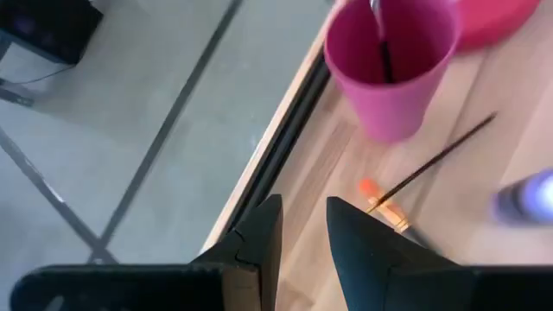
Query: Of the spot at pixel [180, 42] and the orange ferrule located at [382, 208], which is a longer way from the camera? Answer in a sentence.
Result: The spot at pixel [180, 42] is the more distant one.
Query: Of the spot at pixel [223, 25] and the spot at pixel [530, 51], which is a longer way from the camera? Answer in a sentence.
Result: The spot at pixel [223, 25] is the more distant one.
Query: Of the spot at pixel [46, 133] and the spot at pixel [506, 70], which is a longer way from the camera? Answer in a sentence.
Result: The spot at pixel [46, 133] is the more distant one.
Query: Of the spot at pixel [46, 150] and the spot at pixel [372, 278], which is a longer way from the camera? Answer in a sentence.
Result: The spot at pixel [46, 150] is the more distant one.
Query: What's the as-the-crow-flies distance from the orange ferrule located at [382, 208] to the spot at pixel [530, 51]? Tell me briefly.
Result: Best guess: 19.3 cm.
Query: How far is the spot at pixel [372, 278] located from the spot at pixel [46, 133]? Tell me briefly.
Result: Estimated: 256.7 cm.
